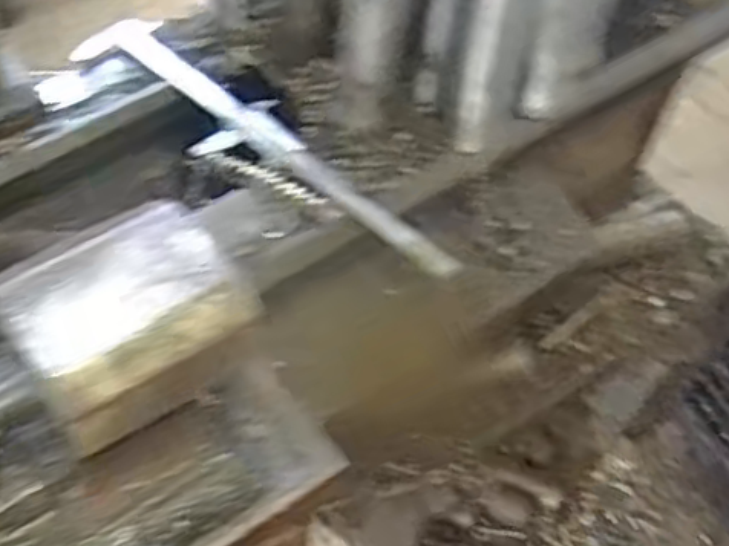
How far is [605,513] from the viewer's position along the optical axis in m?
1.56

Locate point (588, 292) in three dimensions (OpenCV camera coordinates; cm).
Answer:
(24.0, 2.2, 111.7)

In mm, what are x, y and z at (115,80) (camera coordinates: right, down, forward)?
(-227, -176, 829)

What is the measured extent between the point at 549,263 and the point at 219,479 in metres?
0.41

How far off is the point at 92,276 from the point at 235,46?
37.0 cm

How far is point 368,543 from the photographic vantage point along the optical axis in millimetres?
1362

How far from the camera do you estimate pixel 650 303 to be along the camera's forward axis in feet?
3.74

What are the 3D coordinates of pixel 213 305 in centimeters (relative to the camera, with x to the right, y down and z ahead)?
(-9.1, 1.9, 55.3)

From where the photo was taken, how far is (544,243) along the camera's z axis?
886 millimetres

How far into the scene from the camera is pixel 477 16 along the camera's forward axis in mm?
731

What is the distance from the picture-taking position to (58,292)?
54.3 centimetres

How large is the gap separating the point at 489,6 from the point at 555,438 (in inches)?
35.84

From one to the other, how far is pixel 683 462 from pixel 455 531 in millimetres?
420

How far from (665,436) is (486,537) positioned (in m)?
0.36

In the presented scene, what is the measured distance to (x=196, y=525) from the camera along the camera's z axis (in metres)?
0.57

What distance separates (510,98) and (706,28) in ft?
0.85

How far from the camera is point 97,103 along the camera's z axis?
2.653 ft

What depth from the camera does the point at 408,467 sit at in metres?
1.00
